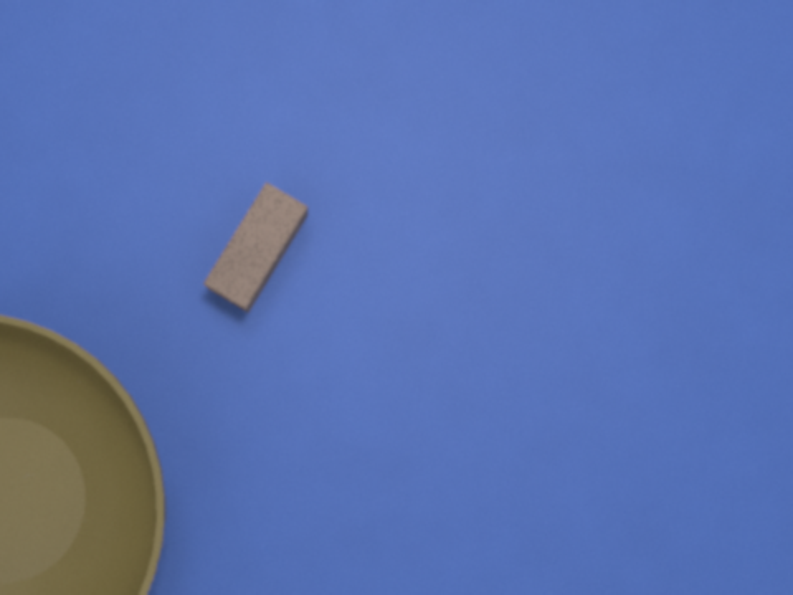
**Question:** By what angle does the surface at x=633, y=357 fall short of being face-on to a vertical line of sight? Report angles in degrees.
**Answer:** 0 deg

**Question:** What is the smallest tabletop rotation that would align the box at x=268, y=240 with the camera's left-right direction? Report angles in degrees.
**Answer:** 60 deg

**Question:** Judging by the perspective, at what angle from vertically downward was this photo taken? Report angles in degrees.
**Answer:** 8 deg

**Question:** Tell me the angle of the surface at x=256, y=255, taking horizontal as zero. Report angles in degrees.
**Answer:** 0 deg

